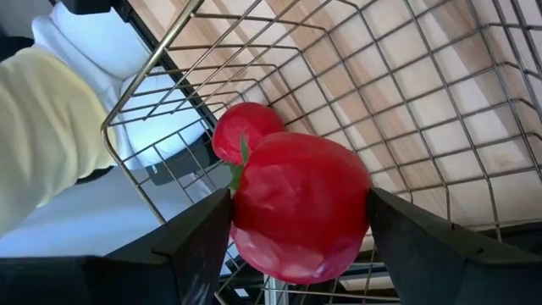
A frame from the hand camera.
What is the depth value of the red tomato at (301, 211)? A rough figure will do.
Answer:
Somewhere near 10 centimetres.
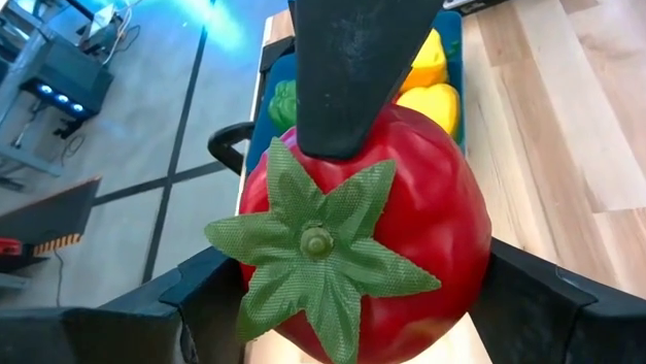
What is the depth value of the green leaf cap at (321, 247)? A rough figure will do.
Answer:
Somewhere near 7 centimetres.
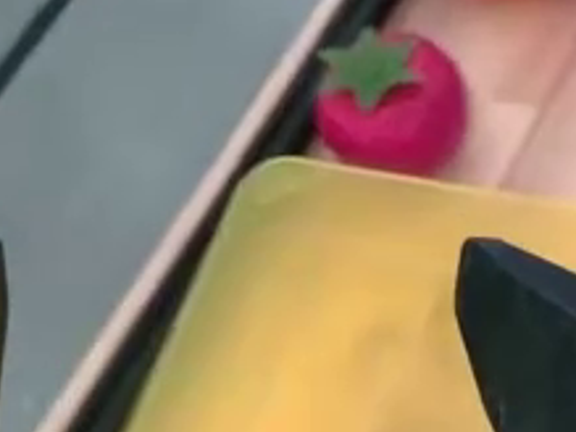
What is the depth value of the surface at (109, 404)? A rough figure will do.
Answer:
Somewhere near 39 centimetres.
